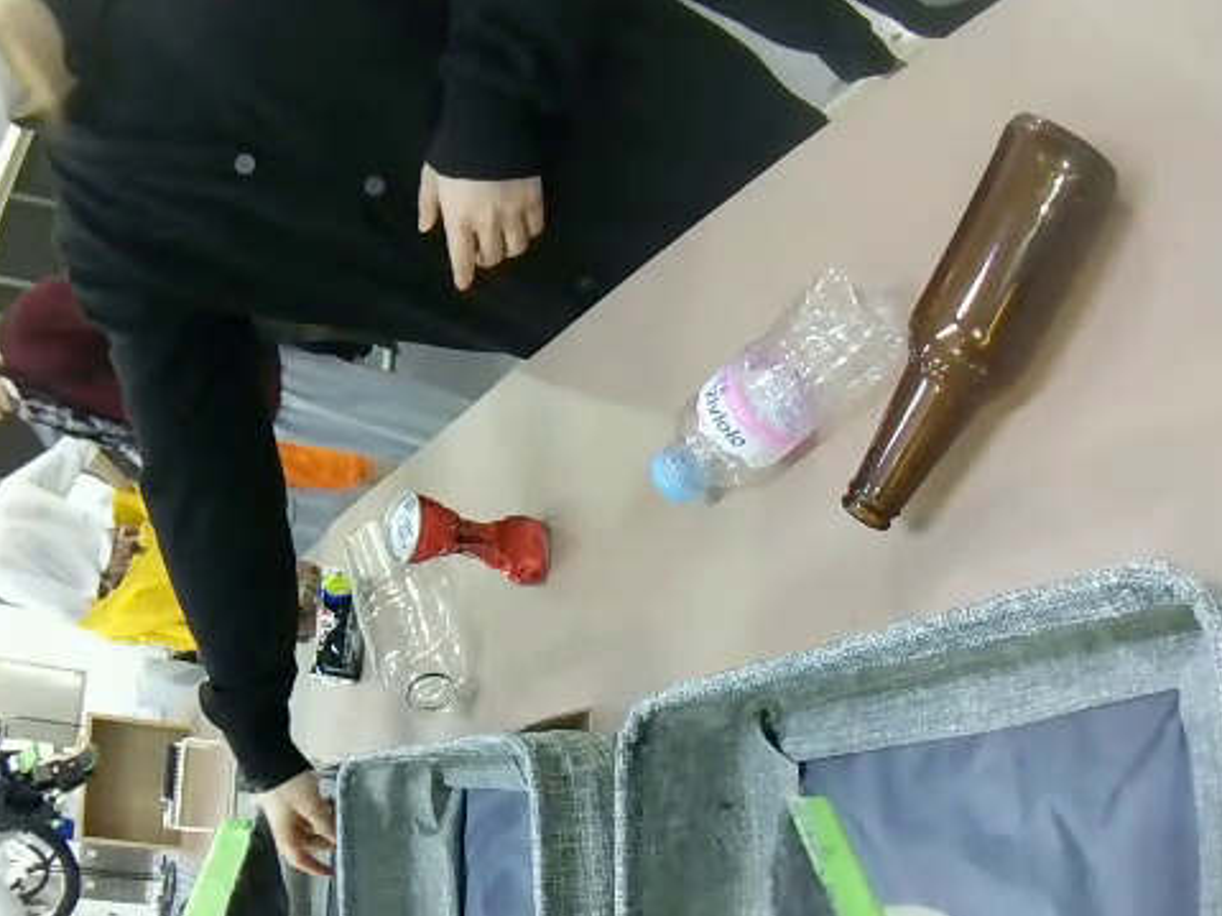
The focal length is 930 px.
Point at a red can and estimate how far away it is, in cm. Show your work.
Location: (470, 542)
Edge pixels: (381, 523), (549, 554)
Span in the image = √((549 - 381)² + (554 - 523)²) = 171 px
Actual span ≈ 12.9 cm
Depth = focal length · actual span / span in the image = 930 · 12.9 / 171 = 70.2 cm
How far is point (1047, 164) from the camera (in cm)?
29.8
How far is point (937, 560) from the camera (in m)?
0.388
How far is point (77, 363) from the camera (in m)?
1.821
